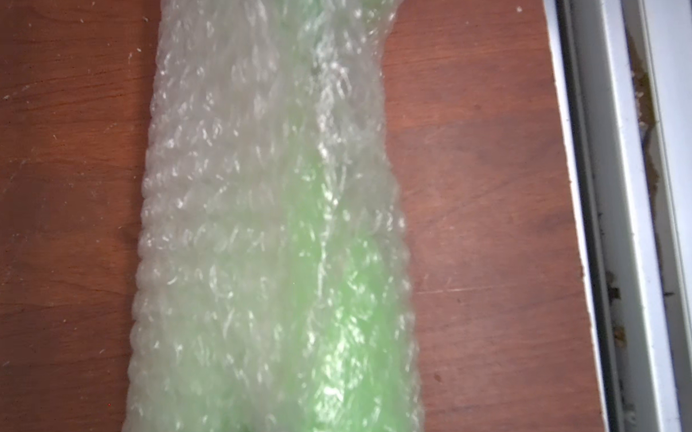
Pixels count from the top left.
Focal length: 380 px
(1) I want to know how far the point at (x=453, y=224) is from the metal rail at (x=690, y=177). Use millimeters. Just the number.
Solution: 106
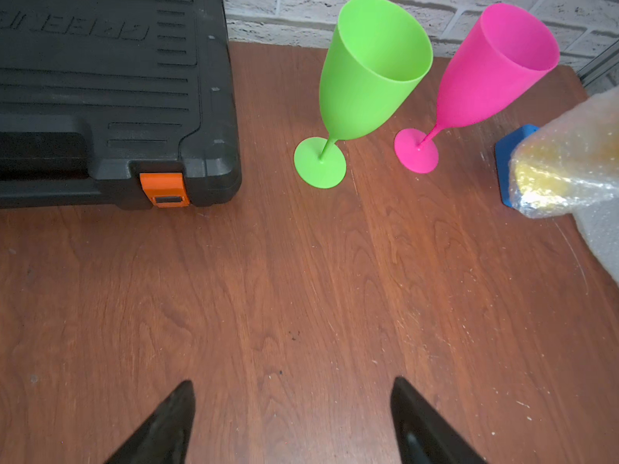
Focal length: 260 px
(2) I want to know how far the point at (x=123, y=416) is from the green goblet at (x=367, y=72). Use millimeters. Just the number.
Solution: 335
